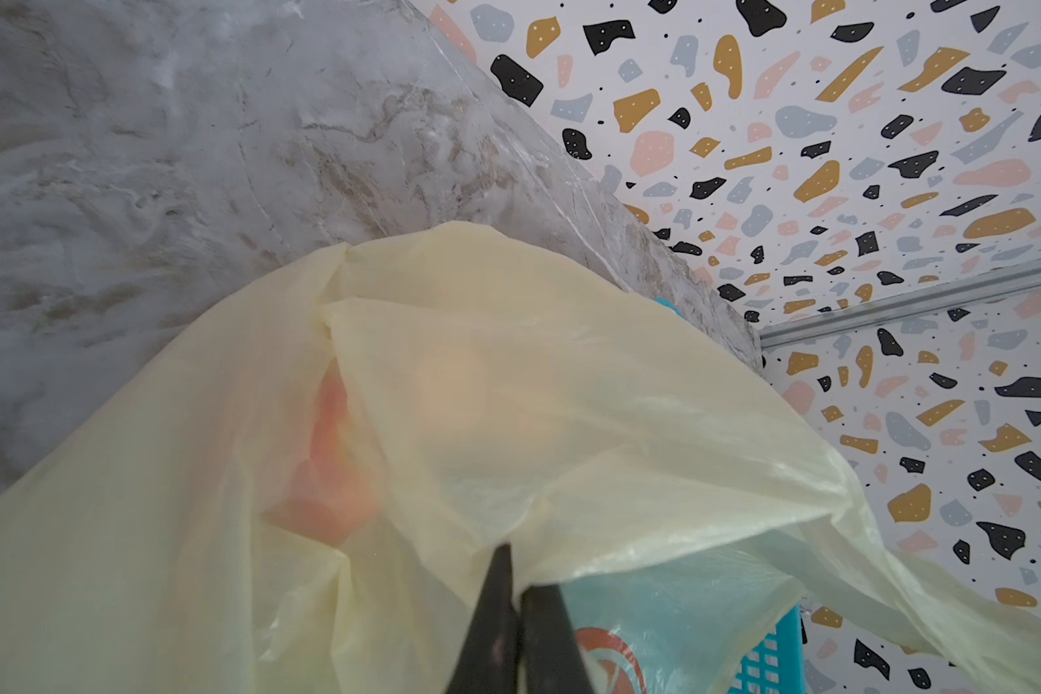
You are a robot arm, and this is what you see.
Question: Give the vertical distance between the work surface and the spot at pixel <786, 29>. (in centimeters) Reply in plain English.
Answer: It's 21.3 cm up.

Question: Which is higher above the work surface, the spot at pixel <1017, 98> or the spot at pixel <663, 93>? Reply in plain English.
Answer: The spot at pixel <1017, 98> is higher.

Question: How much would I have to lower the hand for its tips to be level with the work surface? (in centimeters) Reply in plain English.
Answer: The tips are 18.0 cm up.

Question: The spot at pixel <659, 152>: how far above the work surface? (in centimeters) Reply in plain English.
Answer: Its height is 6.1 cm.

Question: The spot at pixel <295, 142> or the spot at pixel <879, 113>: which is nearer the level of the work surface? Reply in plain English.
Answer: The spot at pixel <295, 142> is lower.

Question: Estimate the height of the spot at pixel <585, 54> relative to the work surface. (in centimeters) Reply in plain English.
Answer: It's 6.9 cm up.

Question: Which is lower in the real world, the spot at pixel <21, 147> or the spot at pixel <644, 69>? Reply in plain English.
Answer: The spot at pixel <21, 147> is lower.

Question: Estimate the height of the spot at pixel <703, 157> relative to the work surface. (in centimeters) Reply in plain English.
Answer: It's 9.5 cm up.

